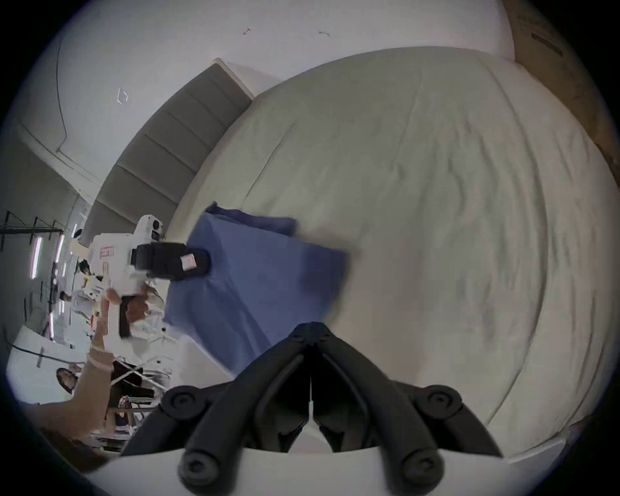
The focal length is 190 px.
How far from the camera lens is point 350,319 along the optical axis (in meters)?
0.176

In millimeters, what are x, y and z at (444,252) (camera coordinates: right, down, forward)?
(134, 4, 153)

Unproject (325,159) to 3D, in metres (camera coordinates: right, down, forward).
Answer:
(0.026, -0.147, 0.284)

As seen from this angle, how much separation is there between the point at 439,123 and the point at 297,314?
0.348 meters

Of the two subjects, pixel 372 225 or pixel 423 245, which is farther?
pixel 372 225

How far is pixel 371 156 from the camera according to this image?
242mm

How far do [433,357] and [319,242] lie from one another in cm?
18.0

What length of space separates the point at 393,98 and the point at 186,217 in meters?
0.662

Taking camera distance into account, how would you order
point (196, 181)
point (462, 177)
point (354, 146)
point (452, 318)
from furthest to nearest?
point (196, 181) > point (354, 146) > point (462, 177) > point (452, 318)

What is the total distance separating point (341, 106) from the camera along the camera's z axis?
1.105 ft

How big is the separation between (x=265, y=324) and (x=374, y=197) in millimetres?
202

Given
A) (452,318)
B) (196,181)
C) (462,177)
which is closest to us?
(452,318)

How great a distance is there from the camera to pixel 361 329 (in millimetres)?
167

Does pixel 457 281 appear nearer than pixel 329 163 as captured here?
Yes

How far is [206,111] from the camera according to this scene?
664 mm

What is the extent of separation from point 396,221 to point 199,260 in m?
0.261

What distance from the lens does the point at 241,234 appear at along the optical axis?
0.738 feet

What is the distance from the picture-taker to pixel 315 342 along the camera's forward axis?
0.082m

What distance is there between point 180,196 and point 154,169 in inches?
6.68

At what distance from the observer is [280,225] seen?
0.876 ft

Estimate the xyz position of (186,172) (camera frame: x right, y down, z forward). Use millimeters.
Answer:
(-547, -338, 660)

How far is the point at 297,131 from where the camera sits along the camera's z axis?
37.0cm

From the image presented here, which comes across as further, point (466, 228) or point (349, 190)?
point (349, 190)
